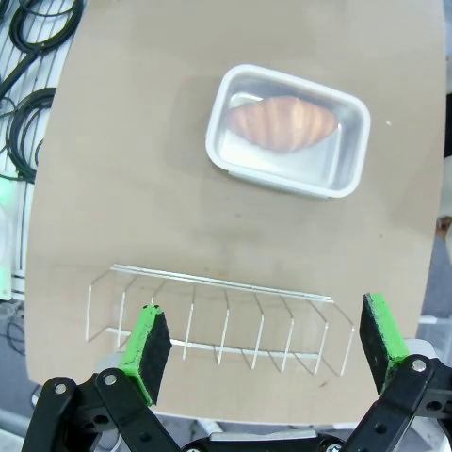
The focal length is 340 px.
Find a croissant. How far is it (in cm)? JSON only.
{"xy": [282, 124], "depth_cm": 40.8}
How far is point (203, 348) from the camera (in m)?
0.448
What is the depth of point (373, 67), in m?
0.488
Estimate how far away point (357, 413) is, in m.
0.487
